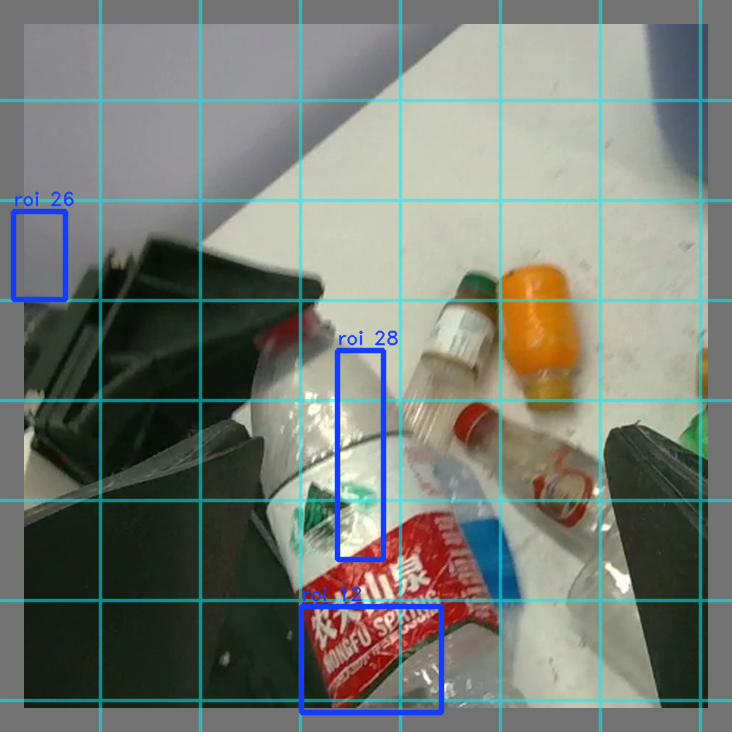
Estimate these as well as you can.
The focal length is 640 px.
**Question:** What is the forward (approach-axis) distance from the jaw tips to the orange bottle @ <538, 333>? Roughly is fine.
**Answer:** About 263 millimeters.

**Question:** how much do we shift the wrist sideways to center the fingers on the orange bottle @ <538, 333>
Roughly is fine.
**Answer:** Right 80 millimeters.

